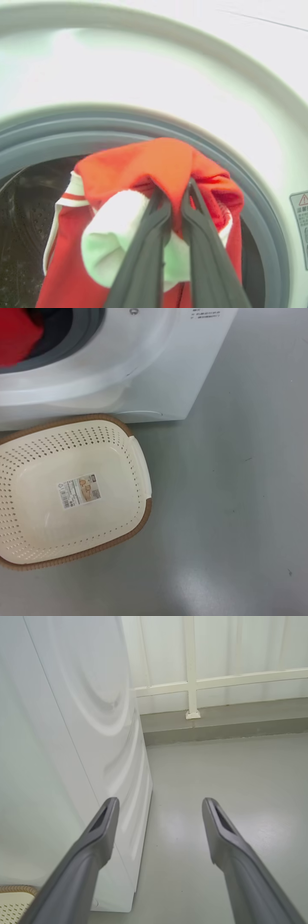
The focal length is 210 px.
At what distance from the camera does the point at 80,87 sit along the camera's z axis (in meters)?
0.153

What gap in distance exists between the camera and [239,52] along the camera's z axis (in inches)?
5.67

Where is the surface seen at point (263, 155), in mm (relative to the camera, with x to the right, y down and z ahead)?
(91, 1, 165)

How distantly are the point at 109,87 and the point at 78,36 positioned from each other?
0.041 m

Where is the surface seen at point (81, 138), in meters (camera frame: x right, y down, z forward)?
(-0.052, -0.011, 0.157)

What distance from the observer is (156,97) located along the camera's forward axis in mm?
155

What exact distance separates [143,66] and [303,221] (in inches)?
7.54

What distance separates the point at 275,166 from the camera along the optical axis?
167 mm

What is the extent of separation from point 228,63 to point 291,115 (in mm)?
66

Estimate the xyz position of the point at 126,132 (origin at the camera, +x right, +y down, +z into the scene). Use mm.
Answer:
(-20, -15, 159)

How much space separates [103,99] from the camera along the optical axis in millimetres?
154

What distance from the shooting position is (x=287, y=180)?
0.169m

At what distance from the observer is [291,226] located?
174 mm

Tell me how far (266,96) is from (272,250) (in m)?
0.134

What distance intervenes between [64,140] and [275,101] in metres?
0.162

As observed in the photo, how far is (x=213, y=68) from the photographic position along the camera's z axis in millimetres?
153

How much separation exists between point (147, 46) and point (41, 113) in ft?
0.293

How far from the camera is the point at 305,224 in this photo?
174 mm
